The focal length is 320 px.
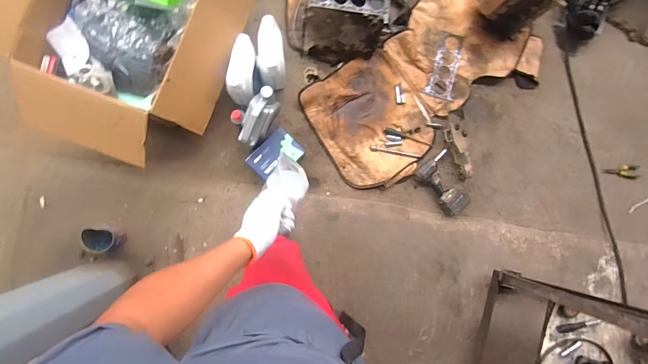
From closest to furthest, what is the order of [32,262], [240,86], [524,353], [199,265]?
1. [199,265]
2. [240,86]
3. [32,262]
4. [524,353]

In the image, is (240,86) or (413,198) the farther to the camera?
(413,198)

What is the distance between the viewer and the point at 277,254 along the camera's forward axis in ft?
2.499

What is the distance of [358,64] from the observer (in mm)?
1498

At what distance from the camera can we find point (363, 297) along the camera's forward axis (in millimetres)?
1445

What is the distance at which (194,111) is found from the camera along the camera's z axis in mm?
1247

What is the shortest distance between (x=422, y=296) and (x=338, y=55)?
1181 mm

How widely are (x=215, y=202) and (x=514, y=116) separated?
151.9cm

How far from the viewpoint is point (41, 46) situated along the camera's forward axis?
3.695ft

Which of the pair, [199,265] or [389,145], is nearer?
[199,265]

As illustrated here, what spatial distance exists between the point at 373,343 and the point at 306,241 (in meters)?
0.568

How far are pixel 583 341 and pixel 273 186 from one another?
1169mm

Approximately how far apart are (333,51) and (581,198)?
4.613 ft

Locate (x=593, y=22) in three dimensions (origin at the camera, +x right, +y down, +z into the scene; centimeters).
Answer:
(129.6, -76.7, 156.1)

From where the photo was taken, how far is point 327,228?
4.624ft

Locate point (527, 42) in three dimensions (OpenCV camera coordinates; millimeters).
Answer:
(1024, -700, 1622)

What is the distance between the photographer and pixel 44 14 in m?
1.111

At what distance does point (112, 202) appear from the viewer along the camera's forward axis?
4.439 ft

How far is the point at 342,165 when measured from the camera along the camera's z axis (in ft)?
4.905

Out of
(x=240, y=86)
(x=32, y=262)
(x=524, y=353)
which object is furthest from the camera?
(x=524, y=353)

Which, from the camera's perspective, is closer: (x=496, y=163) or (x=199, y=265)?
(x=199, y=265)

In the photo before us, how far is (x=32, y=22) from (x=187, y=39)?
0.539m

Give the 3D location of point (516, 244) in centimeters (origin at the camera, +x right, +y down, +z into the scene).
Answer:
(91.8, 29.6, 152.5)
